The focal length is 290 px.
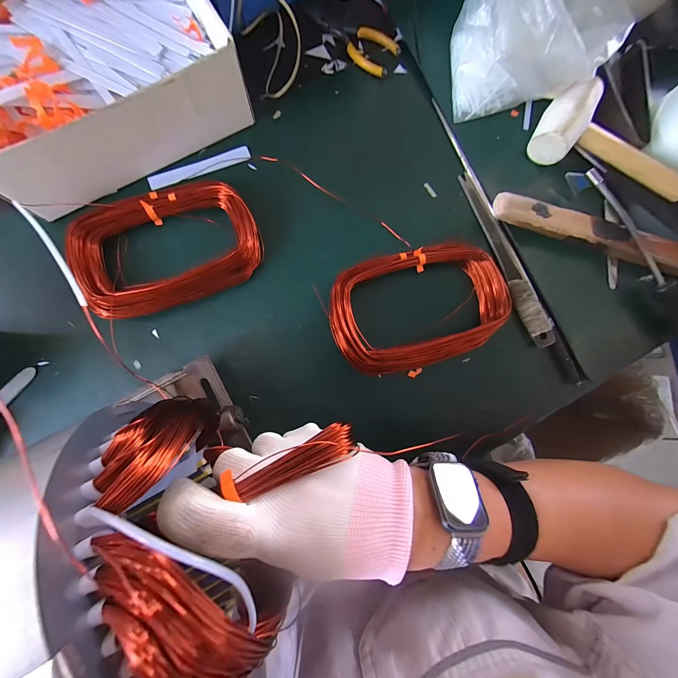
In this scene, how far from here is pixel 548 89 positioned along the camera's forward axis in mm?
287

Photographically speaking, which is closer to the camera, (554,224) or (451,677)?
(451,677)

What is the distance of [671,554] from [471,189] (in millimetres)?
351

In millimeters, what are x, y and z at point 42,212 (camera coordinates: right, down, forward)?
(-292, -125, 282)

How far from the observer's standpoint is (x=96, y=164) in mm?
269

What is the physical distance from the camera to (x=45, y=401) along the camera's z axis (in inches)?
10.83

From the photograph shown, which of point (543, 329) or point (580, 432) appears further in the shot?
point (580, 432)

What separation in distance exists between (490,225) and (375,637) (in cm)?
39.2

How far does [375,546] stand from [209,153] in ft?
1.27

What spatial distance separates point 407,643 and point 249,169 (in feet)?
1.42

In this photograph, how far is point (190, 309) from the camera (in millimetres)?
297

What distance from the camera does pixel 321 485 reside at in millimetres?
168

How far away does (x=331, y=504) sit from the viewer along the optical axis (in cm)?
16.4

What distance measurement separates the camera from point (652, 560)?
19.3 cm

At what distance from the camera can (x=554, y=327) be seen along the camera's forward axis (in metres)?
0.31

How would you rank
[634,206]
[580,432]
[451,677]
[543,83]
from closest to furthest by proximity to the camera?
[451,677]
[543,83]
[634,206]
[580,432]

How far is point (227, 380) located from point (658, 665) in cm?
34.6

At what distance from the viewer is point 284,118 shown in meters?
0.32

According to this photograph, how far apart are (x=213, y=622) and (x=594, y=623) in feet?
0.82

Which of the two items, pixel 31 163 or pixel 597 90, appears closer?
pixel 31 163

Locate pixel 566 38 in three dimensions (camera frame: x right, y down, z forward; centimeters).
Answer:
(20.1, -26.5, 25.2)

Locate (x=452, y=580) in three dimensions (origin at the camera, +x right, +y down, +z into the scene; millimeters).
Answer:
(89, 188, 223)

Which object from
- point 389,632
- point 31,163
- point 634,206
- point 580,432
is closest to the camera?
point 389,632
